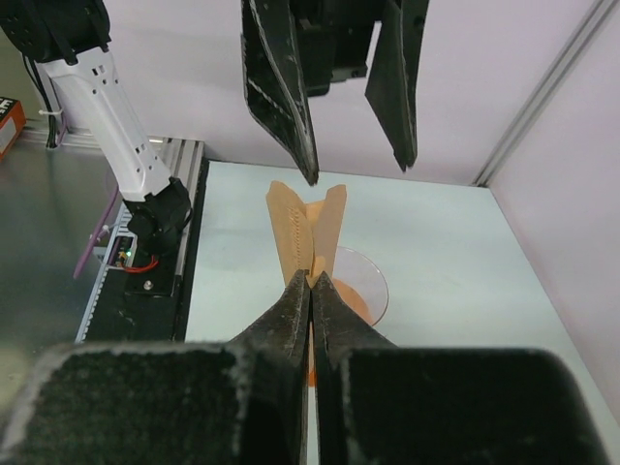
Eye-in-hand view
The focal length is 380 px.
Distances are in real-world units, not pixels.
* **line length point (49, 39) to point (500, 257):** 33.3 inches
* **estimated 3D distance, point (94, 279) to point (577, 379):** 33.1 inches
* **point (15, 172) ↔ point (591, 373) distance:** 44.6 inches
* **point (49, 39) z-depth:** 15.5 inches
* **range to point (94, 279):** 23.8 inches
